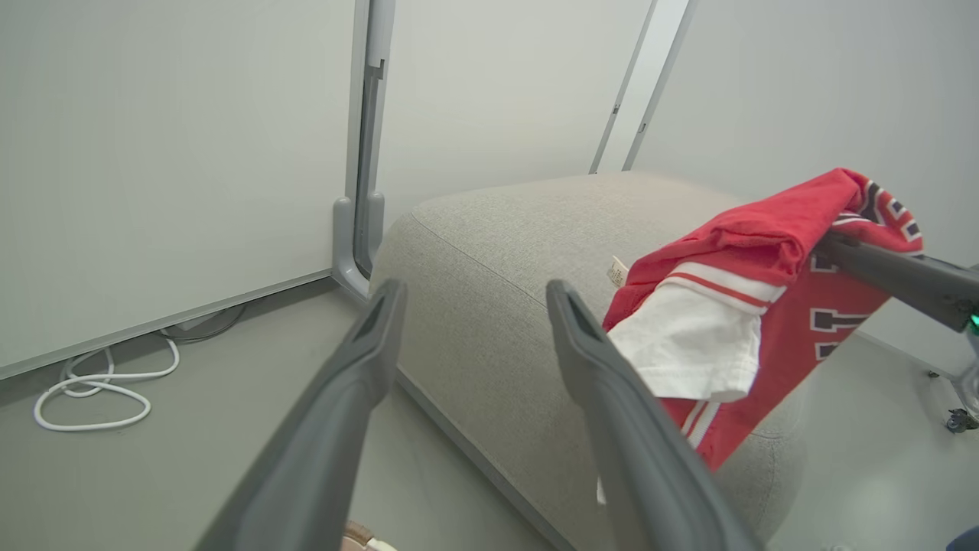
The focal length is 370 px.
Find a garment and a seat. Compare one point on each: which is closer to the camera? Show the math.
Garment: pixel (764, 237), depth ≈ 17.4 cm
Seat: pixel (519, 246), depth ≈ 45.7 cm
Comparison: 17.4 < 45.7
Answer: garment
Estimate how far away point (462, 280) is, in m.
0.442
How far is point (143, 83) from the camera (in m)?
0.436
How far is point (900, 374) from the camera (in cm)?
106.2
